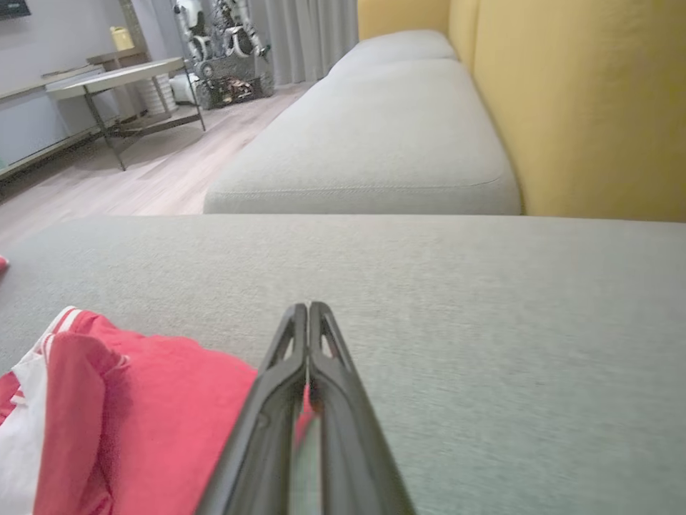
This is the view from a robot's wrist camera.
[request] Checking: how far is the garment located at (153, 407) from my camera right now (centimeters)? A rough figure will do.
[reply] Approximately 18cm.
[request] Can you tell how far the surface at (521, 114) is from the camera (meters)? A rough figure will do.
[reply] About 0.66m from the camera.
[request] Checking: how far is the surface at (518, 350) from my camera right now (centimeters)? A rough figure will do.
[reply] Roughly 24cm from the viewpoint.
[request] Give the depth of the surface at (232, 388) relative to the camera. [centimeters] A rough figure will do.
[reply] Approximately 19cm.
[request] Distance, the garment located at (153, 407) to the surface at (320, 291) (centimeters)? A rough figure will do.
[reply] It's about 16cm.
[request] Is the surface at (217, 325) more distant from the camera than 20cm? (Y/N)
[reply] Y
